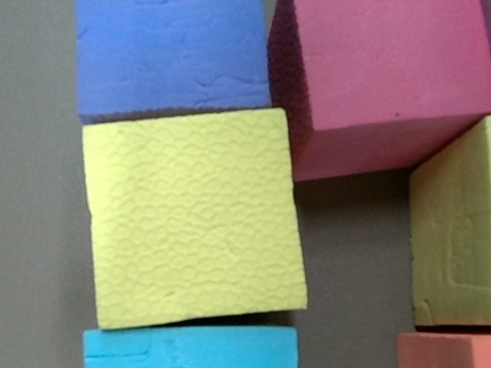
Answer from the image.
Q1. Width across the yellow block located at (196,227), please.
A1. 5.7 centimetres, roughly.

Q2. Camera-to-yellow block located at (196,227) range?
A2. It's roughly 13.5 centimetres from the lens.

